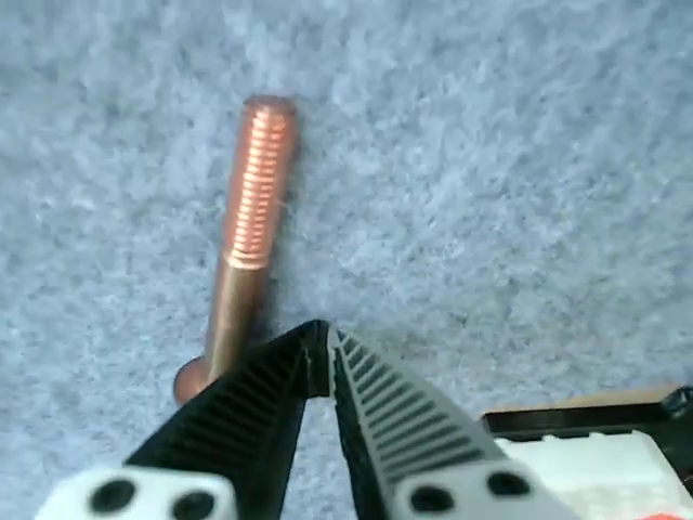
How far does the camera sit from the spot at pixel column 521, row 114? 8.7 cm
How far from the camera would you say the spot at pixel column 233, row 139 is? 8.3 cm
Report the depth value at the spot at pixel column 410, row 212. 9.7 cm
Find the distance between the spot at pixel column 619, row 485 and the spot at pixel column 155, row 275. 13.7 cm
Which of the spot at pixel column 553, row 167 and the spot at pixel column 619, row 485 is at the front, depth-wise? the spot at pixel column 553, row 167
